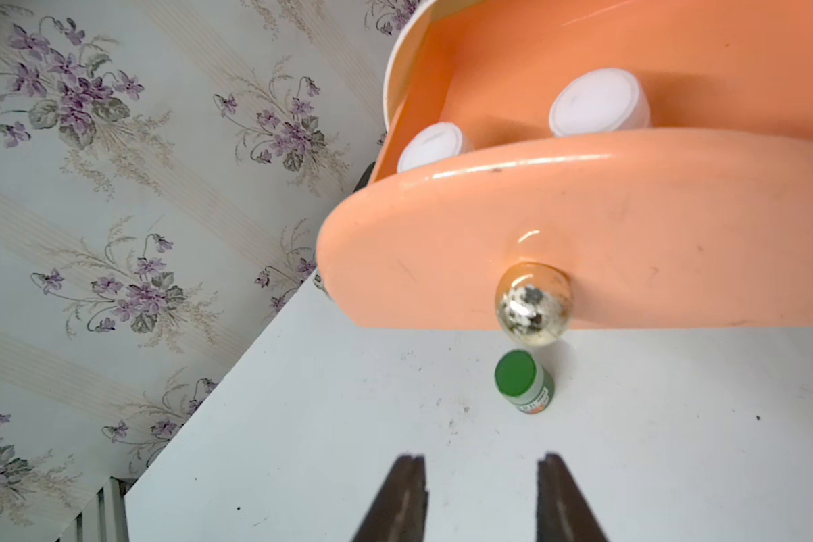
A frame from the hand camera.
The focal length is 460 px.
The estimated width of the gold knob is 0.02 m.
From the camera's viewpoint, the closer of the green lid and the gold knob is the gold knob.
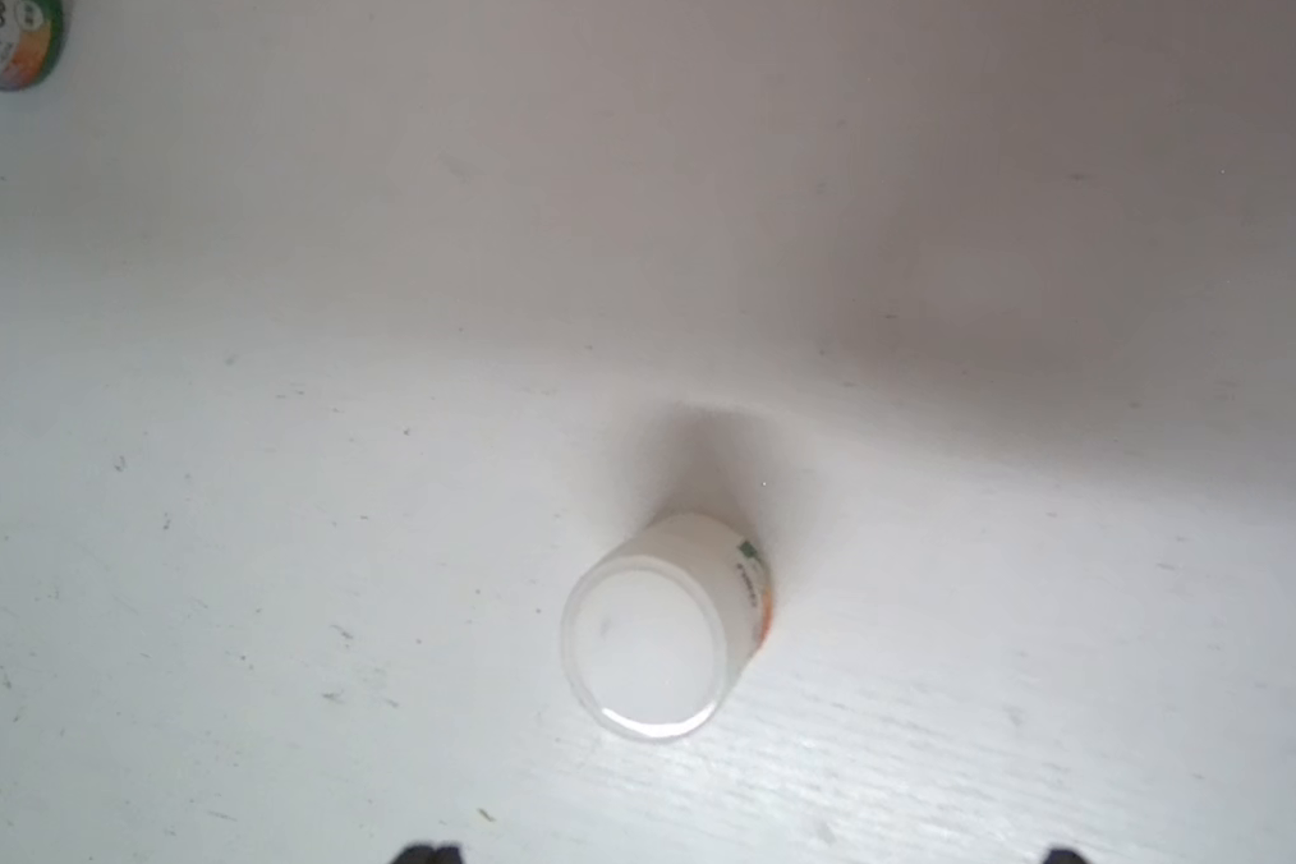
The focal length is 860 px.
The estimated width of the white can is 0.03 m.
